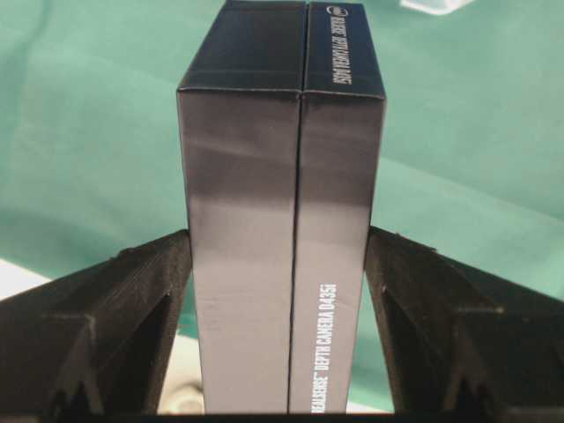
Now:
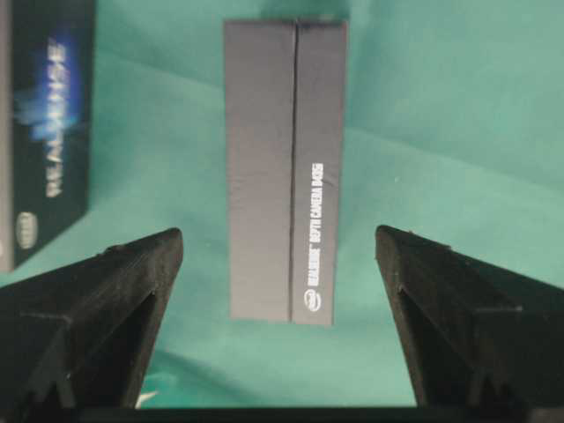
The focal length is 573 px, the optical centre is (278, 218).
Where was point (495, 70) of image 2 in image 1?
[431, 106]
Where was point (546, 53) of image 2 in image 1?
[464, 96]
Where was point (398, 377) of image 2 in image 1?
[365, 325]
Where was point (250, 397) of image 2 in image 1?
hidden
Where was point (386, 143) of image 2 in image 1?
hidden
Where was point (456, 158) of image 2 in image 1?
[406, 164]
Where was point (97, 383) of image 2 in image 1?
on the gripper
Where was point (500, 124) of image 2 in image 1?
[435, 142]
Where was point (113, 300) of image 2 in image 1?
on the gripper
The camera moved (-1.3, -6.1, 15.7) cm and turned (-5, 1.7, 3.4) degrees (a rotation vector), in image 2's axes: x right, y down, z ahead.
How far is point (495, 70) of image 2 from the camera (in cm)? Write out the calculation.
Same point in image 1: (431, 106)
Lens distortion: small
Without the rotation = (431, 106) rotated by (5, -1.7, -3.4) degrees = (408, 46)
Parallax in x = 408 - 495 = -87 px
Pixels from centre = 408 - 278 = 130 px
Depth = (focal length * move right - pixels from centre * move ahead) / parallax = (573 * (-1.3) - 130 * 15.7) / (-87) = (-744.9 - 2041) / (-87) = -2785.9 / (-87) = 32.0 cm
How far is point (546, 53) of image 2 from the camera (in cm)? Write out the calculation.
Same point in image 1: (464, 96)
Lens distortion: small
Without the rotation = (464, 96) rotated by (5, -1.7, -3.4) degrees = (440, 33)
Parallax in x = 440 - 546 = -106 px
Pixels from centre = 440 - 278 = 162 px
Depth = (focal length * move right - pixels from centre * move ahead) / parallax = (573 * (-1.3) - 162 * 15.7) / (-106) = (-744.9 - 2543.4) / (-106) = -3288.3 / (-106) = 31.0 cm
